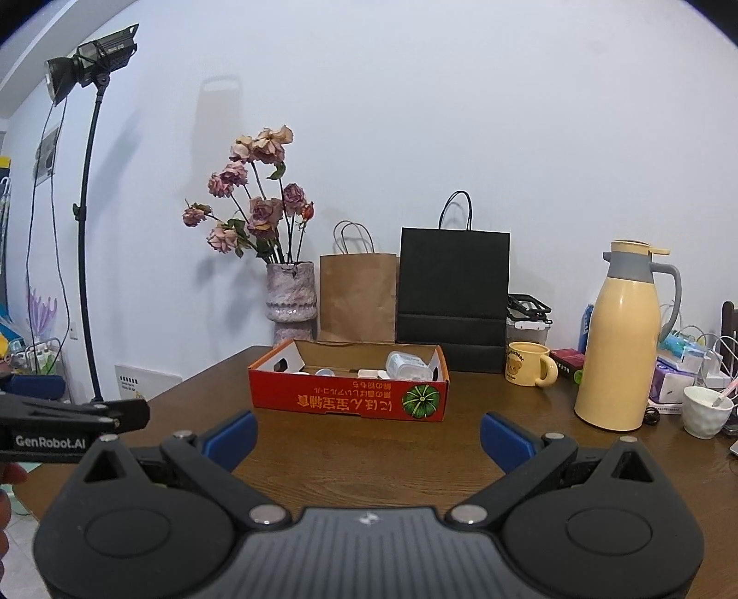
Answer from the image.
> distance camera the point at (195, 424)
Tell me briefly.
It's roughly 0.491m from the lens.
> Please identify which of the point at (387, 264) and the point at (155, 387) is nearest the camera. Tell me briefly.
I'd say the point at (387, 264).
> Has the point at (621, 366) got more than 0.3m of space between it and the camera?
yes
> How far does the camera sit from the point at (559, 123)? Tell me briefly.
0.705m or so.
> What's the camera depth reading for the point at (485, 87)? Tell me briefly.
Its depth is about 0.724m.
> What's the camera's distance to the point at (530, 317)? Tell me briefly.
The depth is 0.744m.
